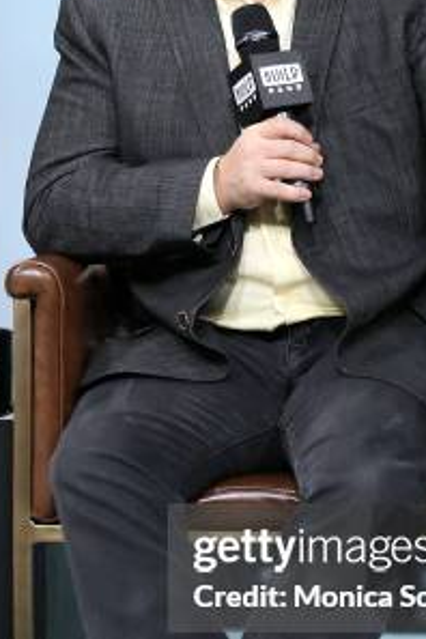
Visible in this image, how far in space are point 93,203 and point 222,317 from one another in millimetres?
224

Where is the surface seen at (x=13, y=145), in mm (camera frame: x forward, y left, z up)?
(10665, 442, 387)

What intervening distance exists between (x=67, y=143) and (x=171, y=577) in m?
0.93

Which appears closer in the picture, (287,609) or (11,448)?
(287,609)

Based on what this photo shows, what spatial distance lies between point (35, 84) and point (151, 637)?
5.32m

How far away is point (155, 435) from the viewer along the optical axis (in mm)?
5868

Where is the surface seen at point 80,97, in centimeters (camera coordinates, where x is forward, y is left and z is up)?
(637, 18, 29)

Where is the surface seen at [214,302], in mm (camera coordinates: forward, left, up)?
(6176, -1, 22)

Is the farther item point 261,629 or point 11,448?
point 11,448

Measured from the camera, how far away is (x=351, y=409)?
5814mm

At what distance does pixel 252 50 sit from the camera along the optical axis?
6045 mm

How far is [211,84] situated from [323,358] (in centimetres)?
41

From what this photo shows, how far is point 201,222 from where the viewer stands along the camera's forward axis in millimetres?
6068

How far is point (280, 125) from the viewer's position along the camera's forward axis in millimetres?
5958

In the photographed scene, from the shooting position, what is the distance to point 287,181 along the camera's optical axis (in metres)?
6.03

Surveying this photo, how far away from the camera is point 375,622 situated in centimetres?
547

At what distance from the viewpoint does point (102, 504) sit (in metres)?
5.66

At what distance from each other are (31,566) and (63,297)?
1.21 ft

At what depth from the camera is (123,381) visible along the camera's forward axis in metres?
6.10

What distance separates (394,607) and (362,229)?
27.9 inches
